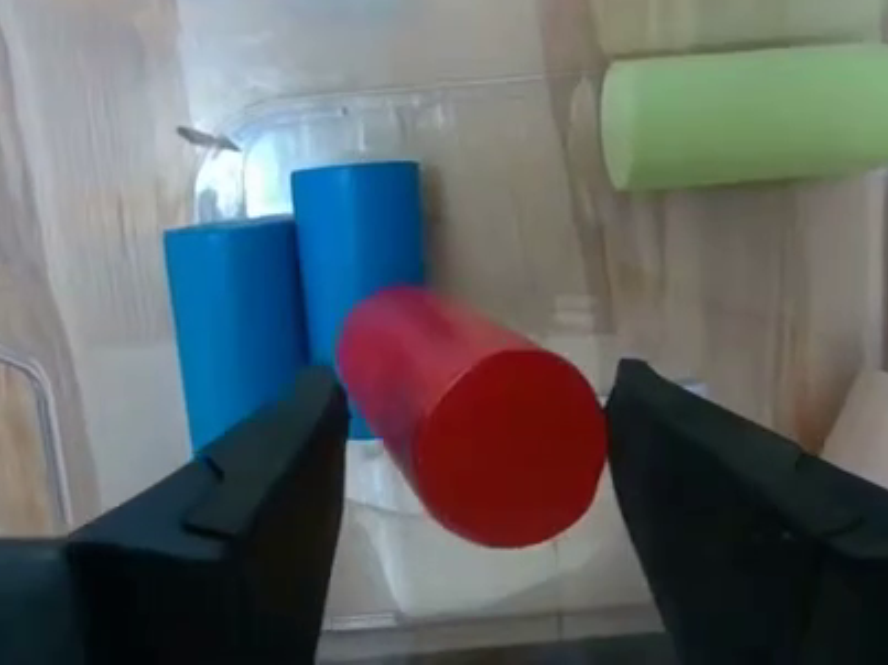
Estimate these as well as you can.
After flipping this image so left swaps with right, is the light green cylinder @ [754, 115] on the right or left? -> Left
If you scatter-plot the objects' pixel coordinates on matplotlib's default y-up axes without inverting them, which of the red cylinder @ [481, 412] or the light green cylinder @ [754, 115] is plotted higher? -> The red cylinder
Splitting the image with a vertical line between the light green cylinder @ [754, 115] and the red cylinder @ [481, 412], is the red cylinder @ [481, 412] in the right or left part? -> Left
